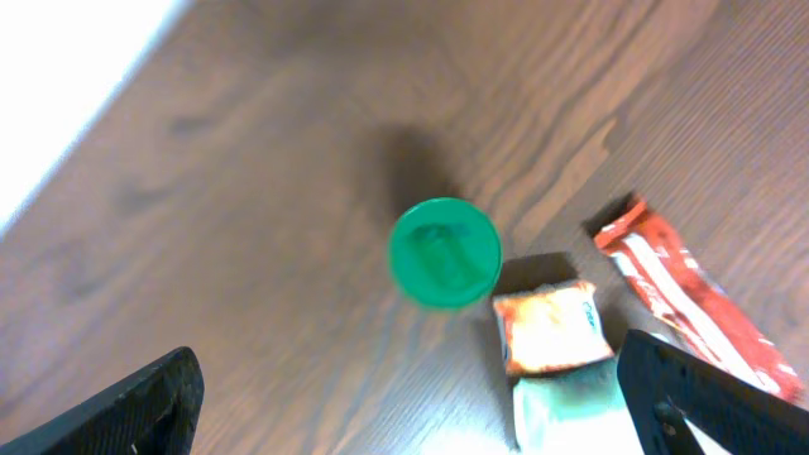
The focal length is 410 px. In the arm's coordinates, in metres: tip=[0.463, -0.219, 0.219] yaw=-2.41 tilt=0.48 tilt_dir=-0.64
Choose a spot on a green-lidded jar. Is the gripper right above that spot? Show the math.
Green-lidded jar: pixel (445, 252)
Going straight down, the gripper lands at: (429, 296)
Gap right in the image ≈ 0.010 m
Gap up in the image ≈ 0.026 m
Image right, in the arm's axes = (cos(yaw), sin(yaw)) = (cos(-2.41), sin(-2.41)) = (-0.744, -0.668)
Image up, in the arm's axes = (-sin(yaw), cos(yaw)) = (0.668, -0.744)
Move = gap right * image right + gap up * image up = 0.010 * (-0.744, -0.668) + 0.026 * (0.668, -0.744) = (0.010, -0.026) m
New position = tip + move = (0.463, -0.219) + (0.010, -0.026) = (0.473, -0.245) m
Length of the move = sqrt(0.010^2 + (-0.026)^2) = 0.028 m
Lined up (within 0.02 m)? 0.028 >= 0.02, so no
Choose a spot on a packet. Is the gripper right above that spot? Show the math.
Packet: pixel (638, 240)
Going straight down, the gripper lands at: (429, 296)
Gap right in the image ≈ 0.147 m
Gap up in the image ≈ 0.033 m
Image right, in the arm's axes = (cos(yaw), sin(yaw)) = (cos(-2.41), sin(-2.41)) = (-0.744, -0.668)
Image up, in the arm's axes = (-sin(yaw), cos(yaw)) = (0.668, -0.744)
Move = gap right * image right + gap up * image up = 0.147 * (-0.744, -0.668) + 0.033 * (0.668, -0.744) = (-0.087, -0.123) m
New position = tip + move = (0.463, -0.219) + (-0.087, -0.123) = (0.376, -0.342) m
Length of the move = sqrt((-0.087)^2 + (-0.123)^2) = 0.151 m
Lined up (within 0.02 m)? 0.151 >= 0.02, so no
